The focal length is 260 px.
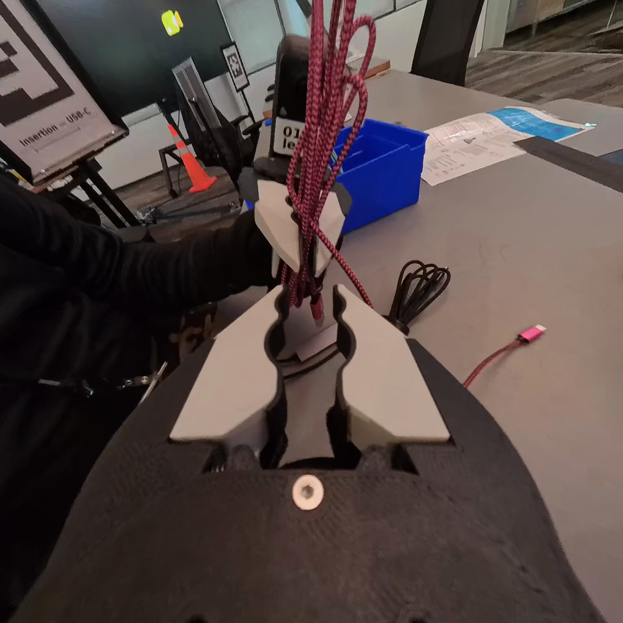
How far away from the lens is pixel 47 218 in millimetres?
303

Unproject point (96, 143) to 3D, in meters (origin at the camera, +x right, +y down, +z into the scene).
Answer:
(-0.504, -0.394, 0.612)

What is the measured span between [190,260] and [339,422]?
0.274 meters

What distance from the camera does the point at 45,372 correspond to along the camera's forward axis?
0.842 ft

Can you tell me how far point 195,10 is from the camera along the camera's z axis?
2485 millimetres

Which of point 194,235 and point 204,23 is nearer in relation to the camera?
point 194,235

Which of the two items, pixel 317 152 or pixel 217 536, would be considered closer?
pixel 217 536

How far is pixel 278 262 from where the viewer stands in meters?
0.190

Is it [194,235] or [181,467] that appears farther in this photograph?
[194,235]

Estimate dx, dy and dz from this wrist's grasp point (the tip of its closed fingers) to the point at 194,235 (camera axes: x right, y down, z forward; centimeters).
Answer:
(-16.2, -9.0, 20.8)

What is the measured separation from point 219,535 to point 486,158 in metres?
0.642

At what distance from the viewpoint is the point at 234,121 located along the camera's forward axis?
2.305 metres

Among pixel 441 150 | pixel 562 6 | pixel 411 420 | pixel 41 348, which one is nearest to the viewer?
pixel 411 420

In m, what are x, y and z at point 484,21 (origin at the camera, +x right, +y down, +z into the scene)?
(2.350, -3.939, 3.555)

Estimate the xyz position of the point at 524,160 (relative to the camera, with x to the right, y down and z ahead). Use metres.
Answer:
(0.363, -0.258, 0.446)

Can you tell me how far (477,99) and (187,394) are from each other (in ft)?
3.403

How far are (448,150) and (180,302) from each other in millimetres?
607

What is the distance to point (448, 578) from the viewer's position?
0.131 ft

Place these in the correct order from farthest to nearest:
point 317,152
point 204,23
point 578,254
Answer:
point 204,23, point 578,254, point 317,152

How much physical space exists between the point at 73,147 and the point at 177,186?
371.6 cm

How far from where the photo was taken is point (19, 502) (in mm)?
234

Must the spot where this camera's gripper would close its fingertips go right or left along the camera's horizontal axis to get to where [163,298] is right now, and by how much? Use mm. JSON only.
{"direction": "left", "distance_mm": 210}

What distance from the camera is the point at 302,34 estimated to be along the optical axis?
3.695 metres

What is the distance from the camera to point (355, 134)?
0.123 meters

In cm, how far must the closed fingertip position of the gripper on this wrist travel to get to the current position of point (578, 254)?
33.1

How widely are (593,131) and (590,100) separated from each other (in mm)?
2507

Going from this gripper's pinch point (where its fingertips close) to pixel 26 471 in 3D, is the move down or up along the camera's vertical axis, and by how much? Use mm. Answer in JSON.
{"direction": "down", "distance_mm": 158}
